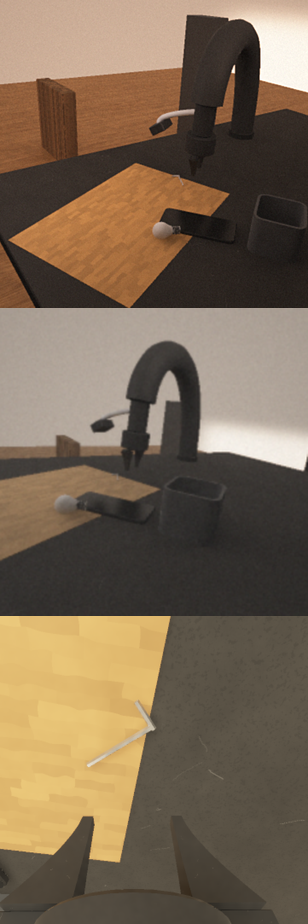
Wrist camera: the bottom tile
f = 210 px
Estimate the camera's range to the hex key located at (x=129, y=740). Say it as you would aloud.
thirteen centimetres
distance camera the spot at pixel (x=256, y=625)
Say it as you would aloud.
eleven centimetres
Estimate the true distance between the hex key located at (x=129, y=740) and the spot at pixel (x=143, y=668). Say it as you would aloud.
four centimetres
